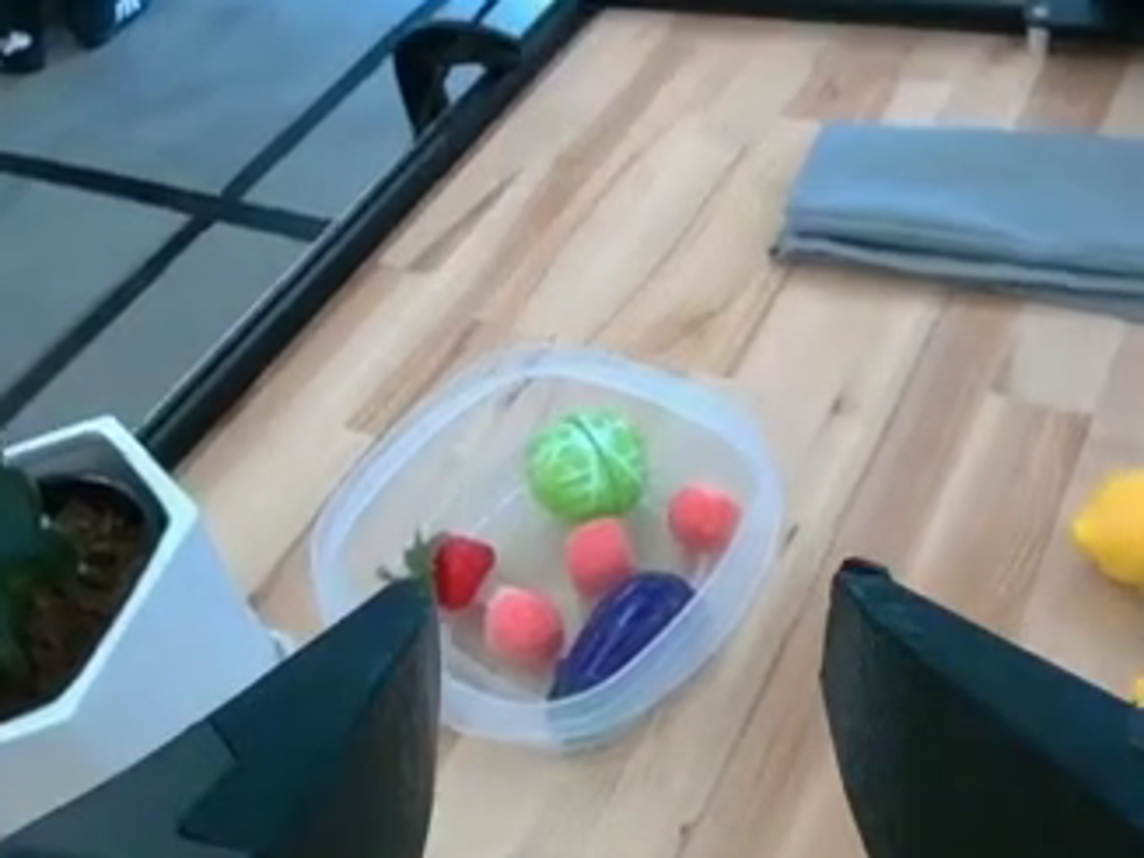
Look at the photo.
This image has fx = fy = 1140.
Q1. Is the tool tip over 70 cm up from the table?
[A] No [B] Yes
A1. [A] No

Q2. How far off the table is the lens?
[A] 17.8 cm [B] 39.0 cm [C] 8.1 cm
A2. [B] 39.0 cm

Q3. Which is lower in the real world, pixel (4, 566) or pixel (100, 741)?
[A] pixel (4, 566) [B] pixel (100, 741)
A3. [B] pixel (100, 741)

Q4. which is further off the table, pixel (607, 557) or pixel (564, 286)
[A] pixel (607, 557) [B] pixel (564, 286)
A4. [A] pixel (607, 557)

